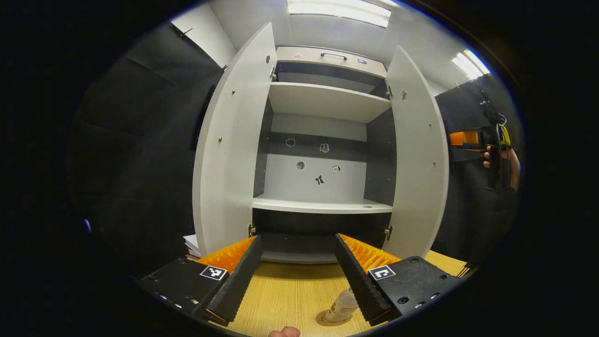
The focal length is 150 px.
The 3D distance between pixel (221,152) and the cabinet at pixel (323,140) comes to 52.5 centimeters.
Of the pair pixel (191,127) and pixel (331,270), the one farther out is pixel (191,127).
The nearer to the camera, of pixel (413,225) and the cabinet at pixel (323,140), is pixel (413,225).
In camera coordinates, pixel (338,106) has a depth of 53.9 centimeters.
